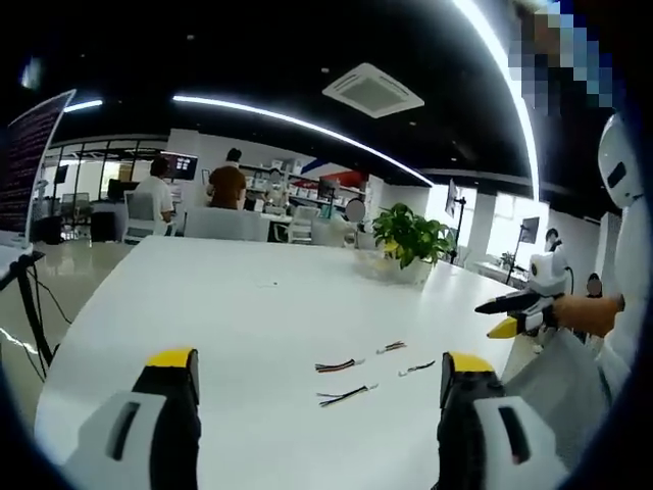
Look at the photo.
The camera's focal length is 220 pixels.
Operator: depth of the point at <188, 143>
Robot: 432.7 centimetres from the camera.
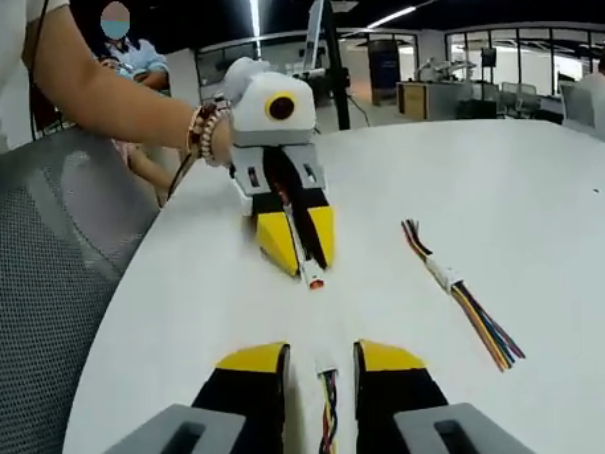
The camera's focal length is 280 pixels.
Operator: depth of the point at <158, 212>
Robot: 36.3 centimetres from the camera.
